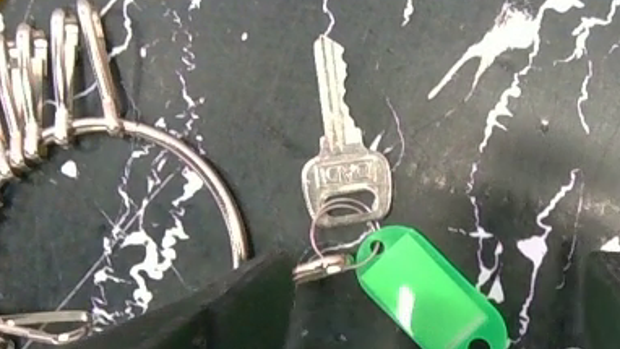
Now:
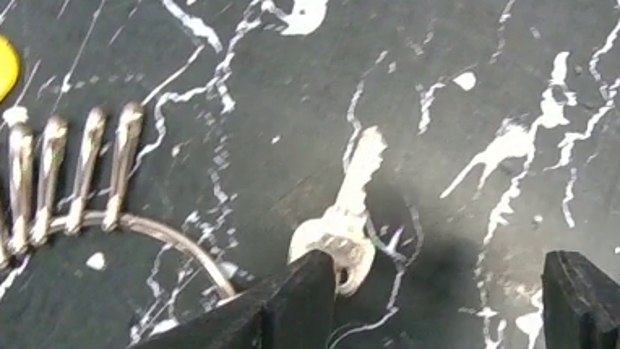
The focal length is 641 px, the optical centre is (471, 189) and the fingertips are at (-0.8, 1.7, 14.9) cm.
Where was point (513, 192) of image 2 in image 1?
[514, 91]
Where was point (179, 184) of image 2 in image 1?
[148, 87]
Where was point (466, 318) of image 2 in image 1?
[457, 239]
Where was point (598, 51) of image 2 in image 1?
out of view
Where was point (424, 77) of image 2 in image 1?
out of view
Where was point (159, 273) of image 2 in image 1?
[129, 182]
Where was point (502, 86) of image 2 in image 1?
out of view
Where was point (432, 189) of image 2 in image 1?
[418, 88]
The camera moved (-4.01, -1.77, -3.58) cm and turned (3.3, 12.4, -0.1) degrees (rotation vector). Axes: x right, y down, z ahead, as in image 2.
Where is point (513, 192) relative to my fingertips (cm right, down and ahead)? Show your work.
Match in image 1: (514, 91)
Lens distortion: small
Without the rotation = (514, 91) rotated by (-3.3, -12.4, 0.1) degrees = (375, 128)
Parallax in x = 375 - 513 = -138 px
Pixels from centre = 375 - 471 = -96 px
Depth = (focal length * move right - pixels from centre * move ahead) / parallax = (641 * (-4.01) - (-96) * (-3.58)) / (-138) = (-2570.41 - 343.68) / (-138) = -2914.09 / (-138) = 21.1 cm
Right of the camera = (x - centre x) * depth / focal length = (513 - 471) * 21.1 / 641 = 1.4 cm
Down from the camera = (y - centre y) * depth / focal length = (192 - 189) * 21.1 / 641 = 0.1 cm
Offset = (right, down, depth) - fingertips = (1.4, 0.1, 21.1) - (-0.8, 1.7, 14.9) = (2.2, -1.6, 6.2) cm
If I closed now, would that point be between the fingertips? no
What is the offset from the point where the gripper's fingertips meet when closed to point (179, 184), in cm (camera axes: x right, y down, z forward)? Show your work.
Match in image 1: (148, 87)
Lens distortion: small
Without the rotation = (148, 87) rotated by (-3.3, -12.4, 0.1) degrees = (-47, 111)
Parallax in x = -47 - 179 = -226 px
Pixels from centre = -47 - 471 = -518 px
Depth = (focal length * move right - pixels from centre * move ahead) / parallax = (641 * (-4.01) - (-518) * (-3.58)) / (-226) = (-2570.41 - 1854.44) / (-226) = -4424.85 / (-226) = 19.6 cm
Right of the camera = (x - centre x) * depth / focal length = (179 - 471) * 19.6 / 641 = -8.9 cm
Down from the camera = (y - centre y) * depth / focal length = (184 - 189) * 19.6 / 641 = -0.2 cm
Offset = (right, down, depth) - fingertips = (-8.9, -0.2, 19.6) - (-0.8, 1.7, 14.9) = (-8.1, -1.9, 4.7) cm
If I closed now, would that point be between the fingertips? no
